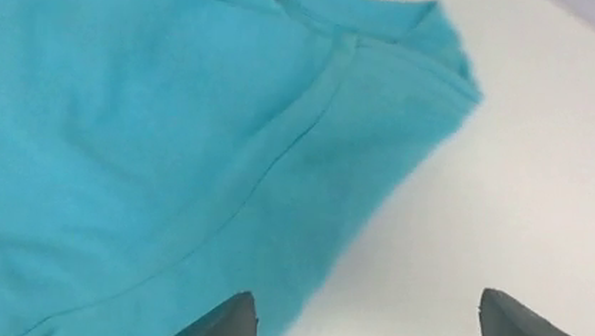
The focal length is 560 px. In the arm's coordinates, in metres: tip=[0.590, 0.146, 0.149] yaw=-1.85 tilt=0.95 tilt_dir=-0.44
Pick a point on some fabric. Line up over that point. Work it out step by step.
Fabric: at (153, 137)
Spot straight below the gripper: (314, 280)
Gap right in the image ≈ -0.078 m
Gap up in the image ≈ 0.067 m
Image right, in the arm's axes = (cos(yaw), sin(yaw)) = (cos(-1.85), sin(-1.85)) = (-0.276, -0.961)
Image up, in the arm's axes = (-sin(yaw), cos(yaw)) = (0.961, -0.276)
Move = gap right × image right + gap up × image up = -0.078 × (-0.276, -0.961) + 0.067 × (0.961, -0.276) = (0.086, 0.056) m
New position = tip + move = (0.590, 0.146) + (0.086, 0.056) = (0.676, 0.202) m
Distance to move = √(0.086² + 0.056²) = 0.103 m
Lined up before moving (within 0.02 m)? 0.103 ≥ 0.02, so no
